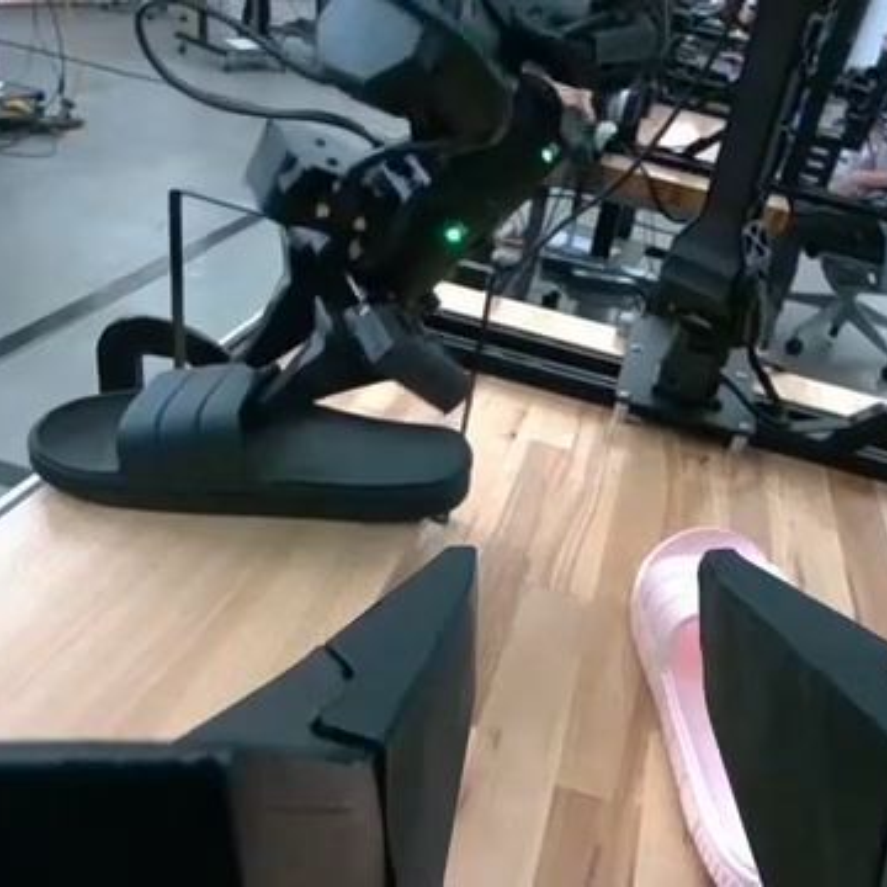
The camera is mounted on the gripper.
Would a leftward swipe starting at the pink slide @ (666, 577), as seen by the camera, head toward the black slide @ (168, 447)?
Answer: yes
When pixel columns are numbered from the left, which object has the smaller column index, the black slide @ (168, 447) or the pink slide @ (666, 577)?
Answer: the black slide
